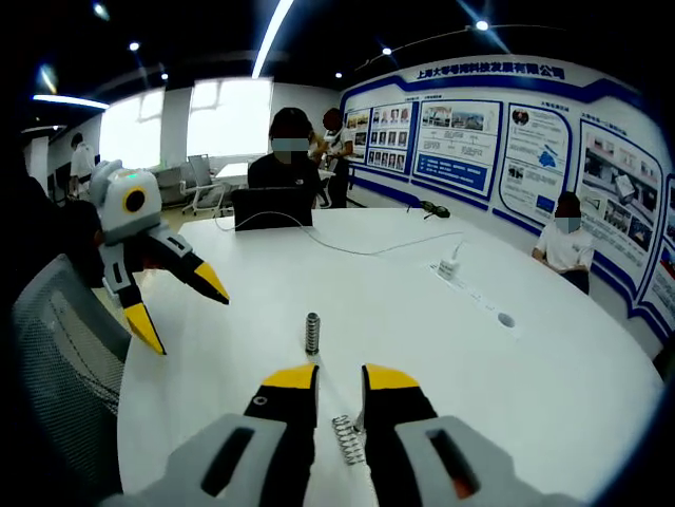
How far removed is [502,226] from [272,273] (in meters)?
2.136

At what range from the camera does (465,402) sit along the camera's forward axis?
7.29 inches

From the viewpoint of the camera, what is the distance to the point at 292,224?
0.622 meters

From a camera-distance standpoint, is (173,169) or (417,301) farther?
(173,169)

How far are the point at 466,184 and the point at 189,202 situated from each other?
426.2cm

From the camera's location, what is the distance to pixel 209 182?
2102 millimetres

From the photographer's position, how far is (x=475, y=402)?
18.3 cm

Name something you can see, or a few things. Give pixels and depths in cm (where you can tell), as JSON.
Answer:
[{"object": "boards", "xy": [457, 143], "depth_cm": 192.4}, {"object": "wall", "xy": [608, 117]}]

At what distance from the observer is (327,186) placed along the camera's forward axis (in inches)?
90.24

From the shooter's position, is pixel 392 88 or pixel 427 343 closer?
pixel 427 343

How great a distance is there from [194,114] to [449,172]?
4488 mm

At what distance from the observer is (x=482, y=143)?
1651 millimetres

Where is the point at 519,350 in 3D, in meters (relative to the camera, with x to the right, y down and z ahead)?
(0.288, 0.143, 0.250)

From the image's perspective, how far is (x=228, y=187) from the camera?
6.420ft

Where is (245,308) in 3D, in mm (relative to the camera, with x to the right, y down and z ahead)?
(-141, 70, 301)

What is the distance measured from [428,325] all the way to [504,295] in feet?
0.829

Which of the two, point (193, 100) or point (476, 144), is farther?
point (193, 100)

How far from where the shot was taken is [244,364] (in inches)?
8.52
